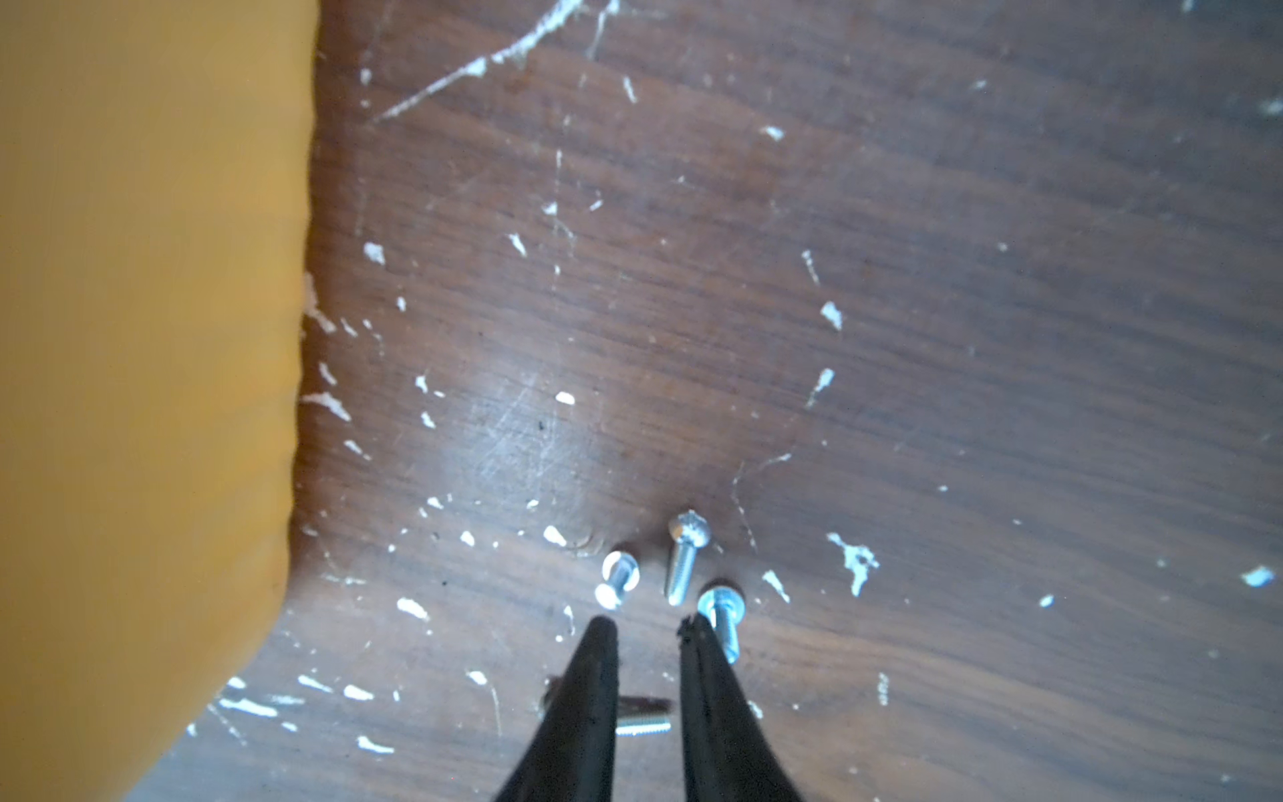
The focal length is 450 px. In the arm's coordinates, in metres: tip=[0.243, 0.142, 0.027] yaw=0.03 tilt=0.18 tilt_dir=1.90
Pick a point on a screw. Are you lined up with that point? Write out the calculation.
Screw: pixel (688, 527)
Where the gripper would land: (647, 578)
Error right in the picture ≈ 0.009 m
Error up in the picture ≈ 0.019 m
Picture right, in the arm's axes = (cos(yaw), sin(yaw)) = (cos(0.03), sin(0.03)) = (1.000, 0.030)
Picture up, in the arm's axes = (-sin(yaw), cos(yaw)) = (-0.030, 1.000)
Move = error right * picture right + error up * picture up = 0.009 * (1.000, 0.030) + 0.019 * (-0.030, 1.000) = (0.008, 0.019) m
New position = tip + move = (0.243, 0.142) + (0.008, 0.019) = (0.251, 0.161) m
Distance to move = sqrt(0.008^2 + 0.019^2) = 0.021 m
Lined up (within 0.02 m)? 0.021 >= 0.02, so no
